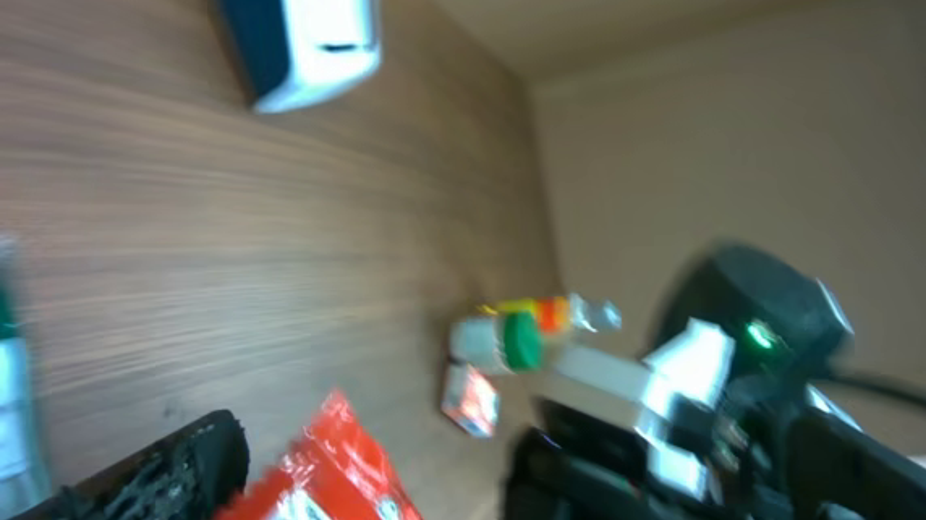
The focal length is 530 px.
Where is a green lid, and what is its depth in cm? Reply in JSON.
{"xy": [523, 342], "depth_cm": 55.1}
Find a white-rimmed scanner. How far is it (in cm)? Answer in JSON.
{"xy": [297, 2], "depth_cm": 32.3}
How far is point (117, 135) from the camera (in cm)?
27.5
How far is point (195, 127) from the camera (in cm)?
31.9
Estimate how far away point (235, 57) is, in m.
0.358
